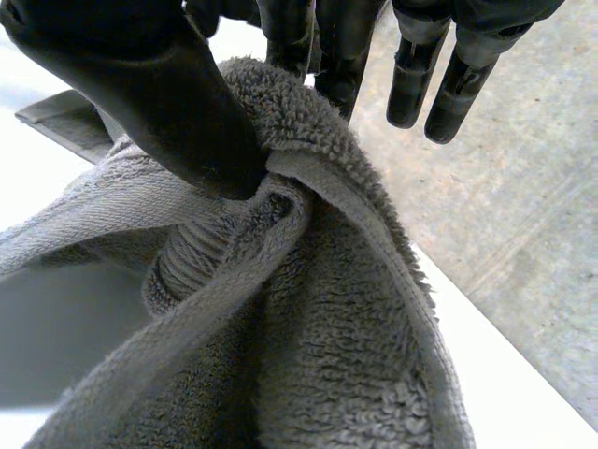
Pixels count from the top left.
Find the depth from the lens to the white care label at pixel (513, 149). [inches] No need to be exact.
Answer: This photo doesn't show any white care label.
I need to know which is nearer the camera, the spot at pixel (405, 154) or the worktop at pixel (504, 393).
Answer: Looks like the worktop at pixel (504, 393).
